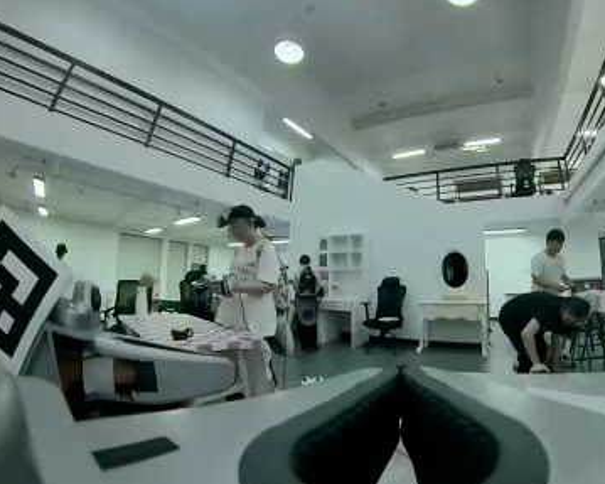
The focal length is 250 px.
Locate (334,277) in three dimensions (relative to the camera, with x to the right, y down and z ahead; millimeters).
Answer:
(546, 629, 4522)

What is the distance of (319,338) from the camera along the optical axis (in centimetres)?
406.2

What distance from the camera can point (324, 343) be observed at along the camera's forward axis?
406.8 centimetres

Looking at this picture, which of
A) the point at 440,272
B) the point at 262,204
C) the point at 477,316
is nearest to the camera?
the point at 477,316

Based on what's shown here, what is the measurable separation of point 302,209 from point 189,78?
339.8 centimetres

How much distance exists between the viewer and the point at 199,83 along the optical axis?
472.0 centimetres

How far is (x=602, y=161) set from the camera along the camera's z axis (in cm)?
156.1

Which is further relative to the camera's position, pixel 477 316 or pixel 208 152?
pixel 208 152

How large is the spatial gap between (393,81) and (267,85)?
3.03 meters

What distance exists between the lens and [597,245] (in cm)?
309.5

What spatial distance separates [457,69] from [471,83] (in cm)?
62.4

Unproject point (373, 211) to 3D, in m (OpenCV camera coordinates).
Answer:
(1.213, -0.541, 4.346)

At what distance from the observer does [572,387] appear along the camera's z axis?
1.315ft

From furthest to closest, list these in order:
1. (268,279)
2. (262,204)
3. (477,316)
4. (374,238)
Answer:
(262,204), (374,238), (477,316), (268,279)

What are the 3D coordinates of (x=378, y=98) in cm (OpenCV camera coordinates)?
(178.5, -387.1, 609.1)

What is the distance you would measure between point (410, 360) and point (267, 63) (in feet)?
21.30

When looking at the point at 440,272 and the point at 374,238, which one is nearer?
the point at 440,272

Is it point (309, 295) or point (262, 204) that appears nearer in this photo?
point (309, 295)

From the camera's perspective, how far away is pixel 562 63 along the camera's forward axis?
7.447 ft

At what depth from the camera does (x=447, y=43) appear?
386.2 cm

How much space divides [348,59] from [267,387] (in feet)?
20.11

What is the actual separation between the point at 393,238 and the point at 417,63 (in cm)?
416.9

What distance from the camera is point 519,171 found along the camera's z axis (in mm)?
3950
